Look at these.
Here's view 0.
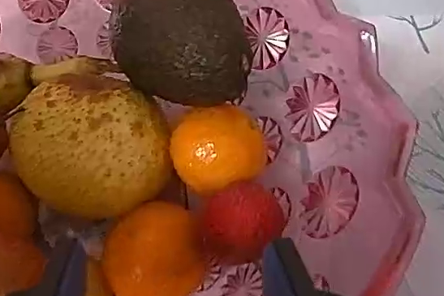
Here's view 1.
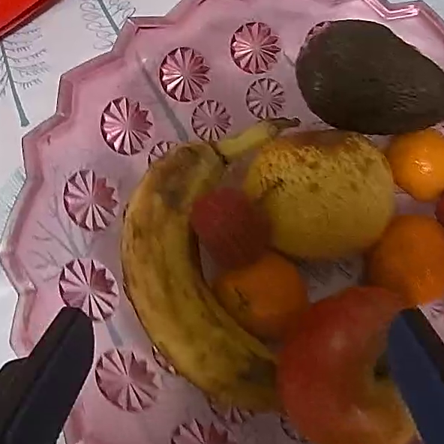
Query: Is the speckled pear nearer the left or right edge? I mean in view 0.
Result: left
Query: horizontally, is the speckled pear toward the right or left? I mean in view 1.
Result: right
